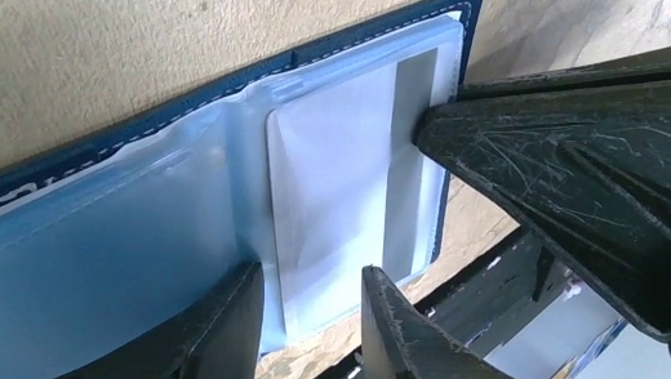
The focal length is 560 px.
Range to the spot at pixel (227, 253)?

13.5 centimetres

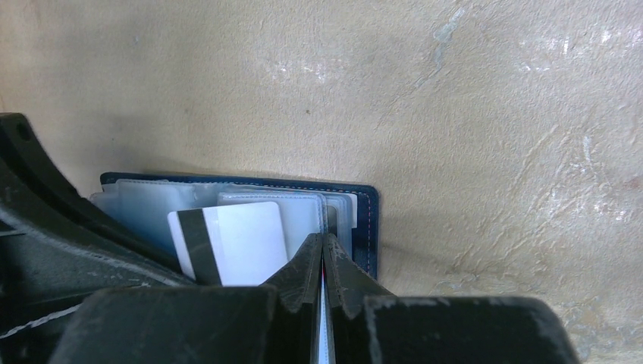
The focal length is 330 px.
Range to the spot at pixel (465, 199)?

13.5 centimetres

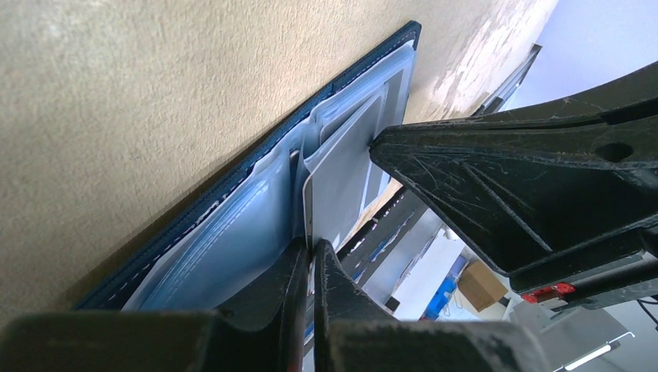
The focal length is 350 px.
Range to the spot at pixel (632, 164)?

10.3 centimetres

